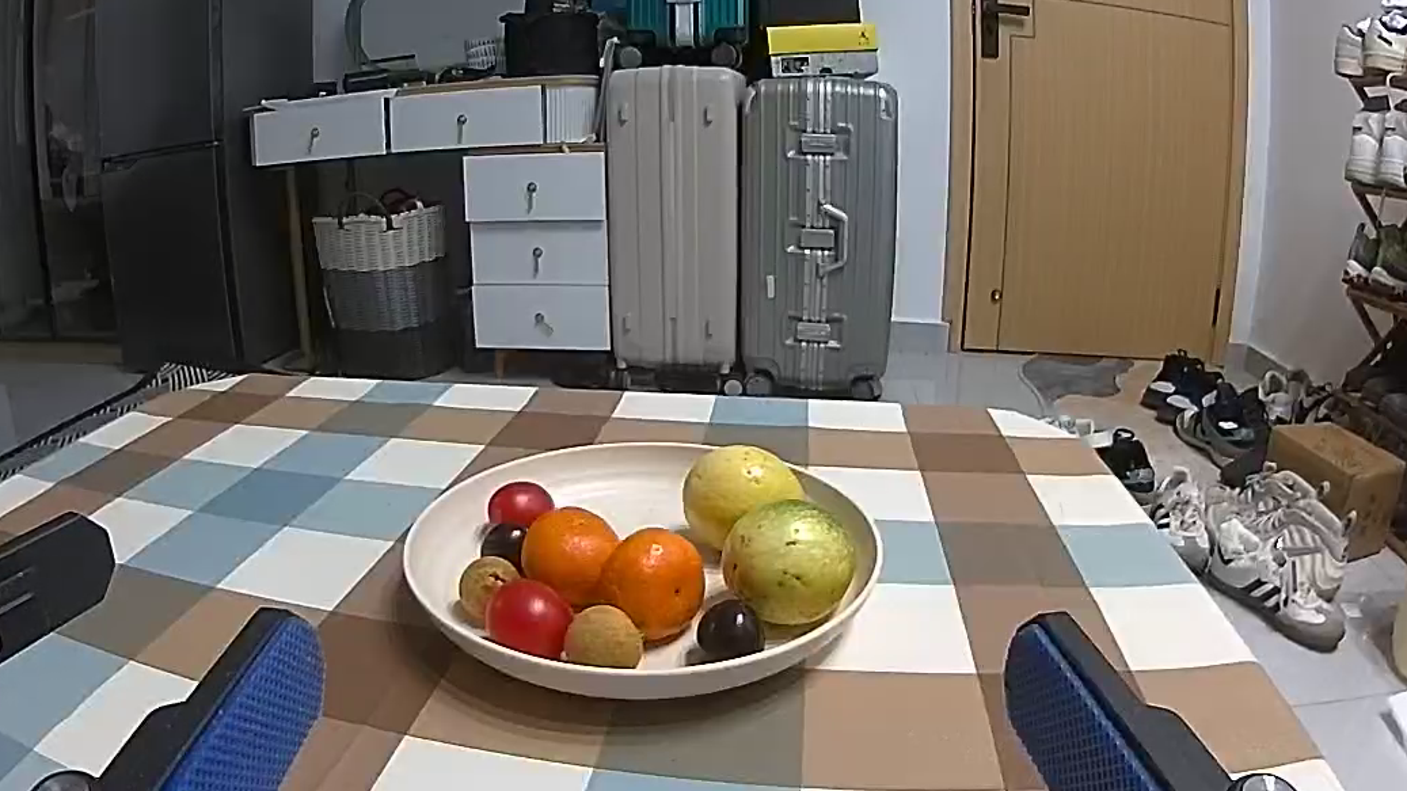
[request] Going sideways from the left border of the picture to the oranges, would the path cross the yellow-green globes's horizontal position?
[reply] No
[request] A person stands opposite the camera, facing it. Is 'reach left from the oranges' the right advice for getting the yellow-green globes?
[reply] Yes
